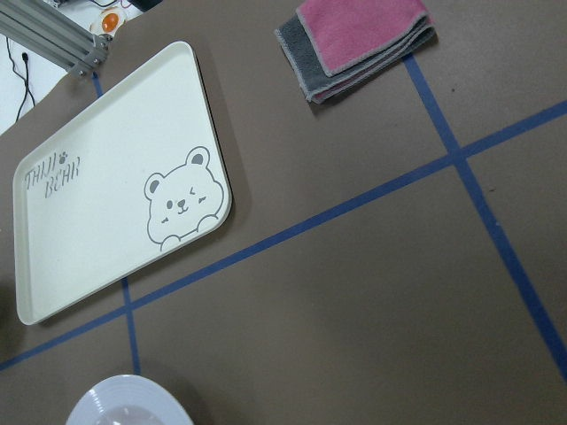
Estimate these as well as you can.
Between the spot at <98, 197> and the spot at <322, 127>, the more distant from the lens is the spot at <98, 197>.
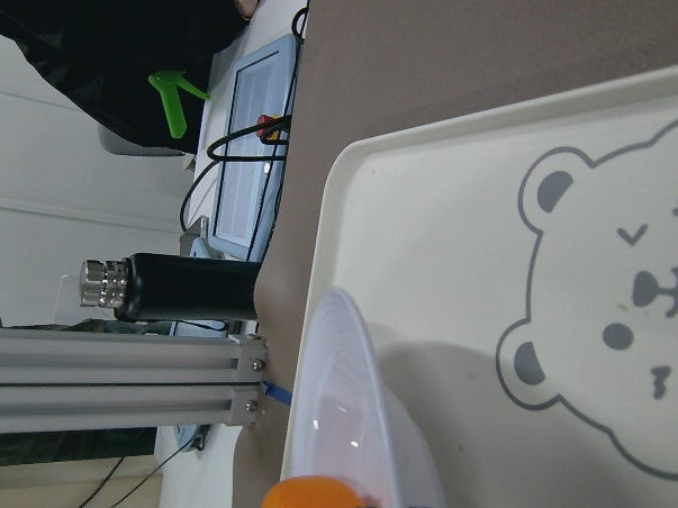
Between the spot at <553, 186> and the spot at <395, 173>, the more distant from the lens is the spot at <395, 173>.
